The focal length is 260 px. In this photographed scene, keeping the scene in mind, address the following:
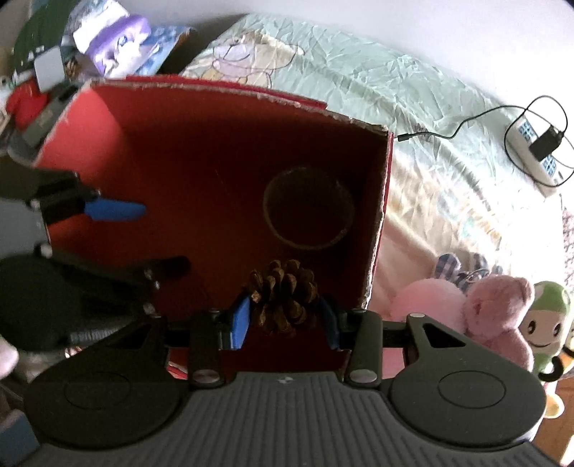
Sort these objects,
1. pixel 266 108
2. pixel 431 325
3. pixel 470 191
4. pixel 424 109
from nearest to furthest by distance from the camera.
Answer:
pixel 431 325 → pixel 266 108 → pixel 470 191 → pixel 424 109

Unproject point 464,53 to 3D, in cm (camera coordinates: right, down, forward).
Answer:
(34.9, -35.0, 34.8)

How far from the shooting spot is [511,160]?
1.130 ft

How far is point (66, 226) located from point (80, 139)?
94 mm

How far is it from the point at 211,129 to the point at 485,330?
0.303m

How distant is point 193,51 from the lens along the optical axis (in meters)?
0.552

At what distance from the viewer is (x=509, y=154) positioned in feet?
1.146

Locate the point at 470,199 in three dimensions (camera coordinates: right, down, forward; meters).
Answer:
(0.259, -0.046, 0.310)

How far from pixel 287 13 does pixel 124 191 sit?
47.5 cm

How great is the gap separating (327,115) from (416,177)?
19.4 centimetres

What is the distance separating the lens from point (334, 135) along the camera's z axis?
0.640 ft

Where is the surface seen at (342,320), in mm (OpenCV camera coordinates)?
(21, 33, 95)

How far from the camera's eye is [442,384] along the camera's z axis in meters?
0.047

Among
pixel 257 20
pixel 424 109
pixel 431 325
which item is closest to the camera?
pixel 431 325

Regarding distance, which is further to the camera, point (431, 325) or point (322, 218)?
point (322, 218)

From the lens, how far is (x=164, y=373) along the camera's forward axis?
0.053 metres

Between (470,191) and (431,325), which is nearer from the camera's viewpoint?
(431,325)

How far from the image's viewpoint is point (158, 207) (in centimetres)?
28.1

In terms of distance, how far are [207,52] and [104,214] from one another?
0.369m

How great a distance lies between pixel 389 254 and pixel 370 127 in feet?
0.502

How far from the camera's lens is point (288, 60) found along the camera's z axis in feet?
1.214

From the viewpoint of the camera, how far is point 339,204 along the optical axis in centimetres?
24.4

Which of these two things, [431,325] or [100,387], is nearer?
[100,387]
